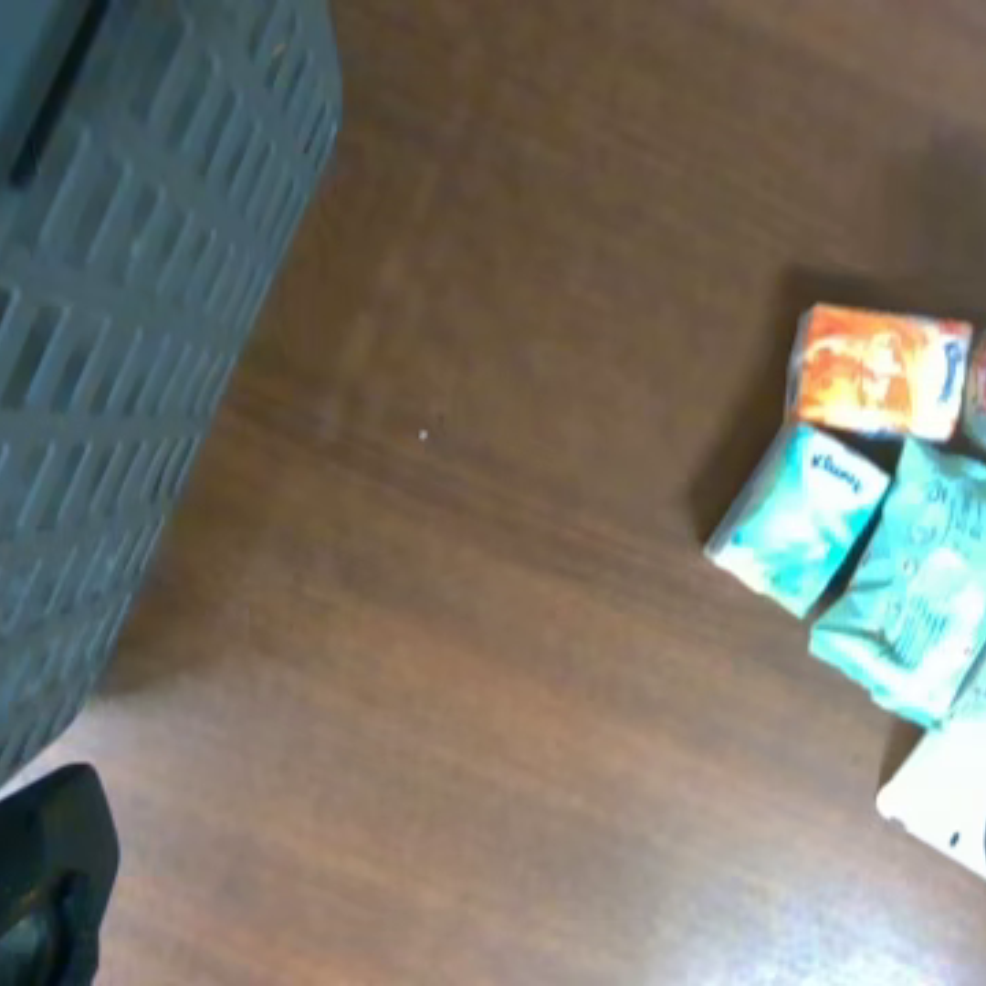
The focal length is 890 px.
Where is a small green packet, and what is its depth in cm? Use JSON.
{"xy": [905, 628], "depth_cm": 38.5}
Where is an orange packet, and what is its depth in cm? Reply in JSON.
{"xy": [875, 382], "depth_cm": 39.6}
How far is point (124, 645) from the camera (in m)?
0.419
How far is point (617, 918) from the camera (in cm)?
42.9
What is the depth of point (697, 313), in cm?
42.0
